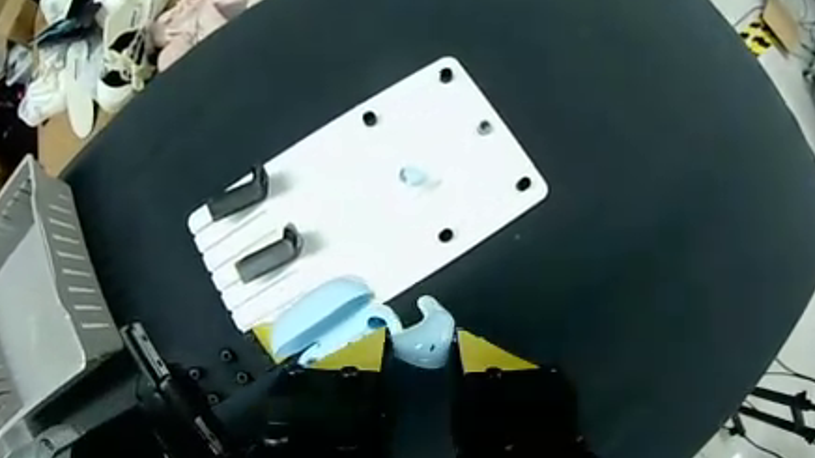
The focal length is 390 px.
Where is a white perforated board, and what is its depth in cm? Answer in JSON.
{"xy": [371, 227], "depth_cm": 32.8}
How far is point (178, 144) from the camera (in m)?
0.352
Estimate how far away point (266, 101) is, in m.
0.361
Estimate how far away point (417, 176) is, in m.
0.307
